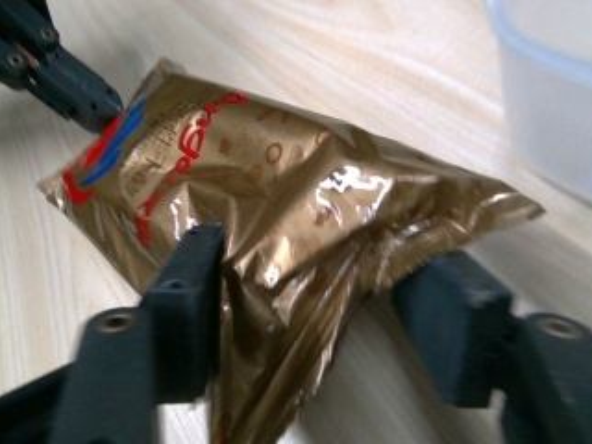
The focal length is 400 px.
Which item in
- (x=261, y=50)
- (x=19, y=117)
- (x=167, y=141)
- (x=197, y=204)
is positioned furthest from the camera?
(x=19, y=117)

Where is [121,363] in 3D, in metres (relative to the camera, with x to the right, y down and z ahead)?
(-0.025, 0.020, 0.056)

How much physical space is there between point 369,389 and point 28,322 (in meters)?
0.149

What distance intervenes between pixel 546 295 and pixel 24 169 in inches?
10.42

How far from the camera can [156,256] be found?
11.6cm

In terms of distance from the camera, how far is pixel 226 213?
0.096m

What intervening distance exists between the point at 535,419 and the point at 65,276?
0.178 m

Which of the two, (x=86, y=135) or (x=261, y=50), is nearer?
(x=261, y=50)

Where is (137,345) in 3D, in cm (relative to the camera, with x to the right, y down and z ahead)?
(-2.4, 1.9, 6.0)

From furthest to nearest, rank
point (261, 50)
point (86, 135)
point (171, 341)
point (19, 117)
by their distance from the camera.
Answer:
point (19, 117)
point (86, 135)
point (261, 50)
point (171, 341)

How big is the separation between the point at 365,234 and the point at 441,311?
0.020 metres

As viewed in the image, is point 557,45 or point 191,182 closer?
point 191,182

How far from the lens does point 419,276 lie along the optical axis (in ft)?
0.271

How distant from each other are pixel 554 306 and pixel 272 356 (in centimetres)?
7.3

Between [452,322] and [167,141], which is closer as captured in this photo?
[452,322]

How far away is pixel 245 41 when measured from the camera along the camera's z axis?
207 mm

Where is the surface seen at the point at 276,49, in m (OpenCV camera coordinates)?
(-0.010, -0.084, 0.194)

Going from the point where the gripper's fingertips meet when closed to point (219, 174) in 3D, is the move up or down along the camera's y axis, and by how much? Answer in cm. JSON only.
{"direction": "up", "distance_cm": 1.9}

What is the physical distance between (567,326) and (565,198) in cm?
6.0

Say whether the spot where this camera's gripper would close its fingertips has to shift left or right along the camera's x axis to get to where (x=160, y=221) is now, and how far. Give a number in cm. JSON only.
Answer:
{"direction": "left", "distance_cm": 4.0}

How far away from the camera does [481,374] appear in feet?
0.238

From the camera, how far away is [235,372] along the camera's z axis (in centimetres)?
7.9

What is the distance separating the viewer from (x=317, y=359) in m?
0.078

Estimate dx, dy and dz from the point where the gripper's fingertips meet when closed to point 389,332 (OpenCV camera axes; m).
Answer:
(0.024, 0.024, 0.001)

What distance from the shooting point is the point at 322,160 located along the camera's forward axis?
0.088 meters

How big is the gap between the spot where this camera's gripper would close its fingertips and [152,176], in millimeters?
53

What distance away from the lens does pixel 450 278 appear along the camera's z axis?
0.073 m
